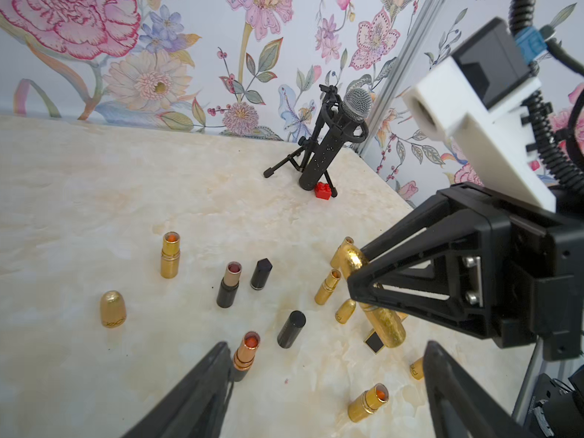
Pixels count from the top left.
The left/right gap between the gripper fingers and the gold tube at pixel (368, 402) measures 4.1 centimeters right.
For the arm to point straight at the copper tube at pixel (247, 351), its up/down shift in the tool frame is 11.6 centimeters down.
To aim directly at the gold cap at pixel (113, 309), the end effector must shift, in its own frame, down.
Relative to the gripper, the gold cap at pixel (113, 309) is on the left.
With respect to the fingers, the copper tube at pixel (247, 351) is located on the left.
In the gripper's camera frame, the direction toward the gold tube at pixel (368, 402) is down.
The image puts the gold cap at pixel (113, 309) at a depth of 23.3 centimeters.
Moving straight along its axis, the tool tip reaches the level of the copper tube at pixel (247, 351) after 8.6 centimeters.
